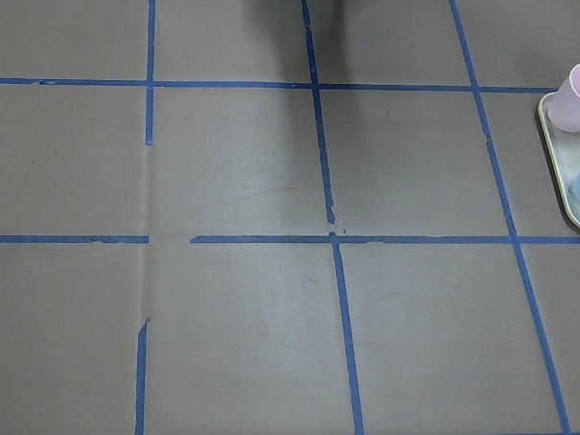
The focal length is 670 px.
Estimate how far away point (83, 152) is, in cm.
91.0
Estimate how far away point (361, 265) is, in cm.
84.8
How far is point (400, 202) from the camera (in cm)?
89.7
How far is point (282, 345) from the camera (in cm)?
79.6
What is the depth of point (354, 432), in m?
0.749
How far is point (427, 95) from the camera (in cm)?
98.5
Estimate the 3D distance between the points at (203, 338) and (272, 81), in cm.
38.5
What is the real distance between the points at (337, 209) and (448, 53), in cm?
33.1
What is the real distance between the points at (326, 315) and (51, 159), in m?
0.409
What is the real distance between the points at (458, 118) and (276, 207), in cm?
31.1
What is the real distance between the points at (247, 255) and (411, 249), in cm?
21.3
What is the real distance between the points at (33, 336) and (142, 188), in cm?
22.7
